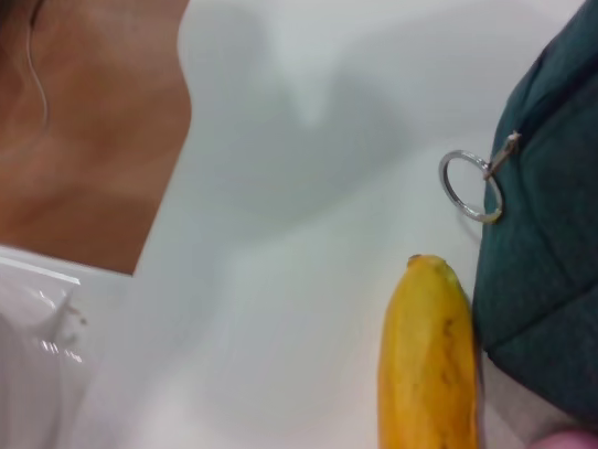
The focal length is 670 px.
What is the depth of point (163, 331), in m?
0.299
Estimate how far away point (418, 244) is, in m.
0.312
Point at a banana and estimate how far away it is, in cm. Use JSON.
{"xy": [428, 380], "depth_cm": 25.7}
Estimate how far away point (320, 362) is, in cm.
29.3
